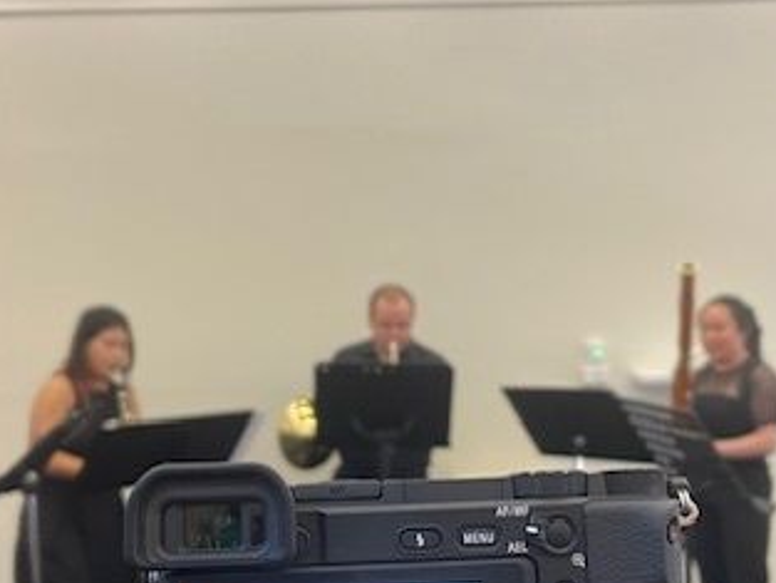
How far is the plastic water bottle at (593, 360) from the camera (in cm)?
584.0
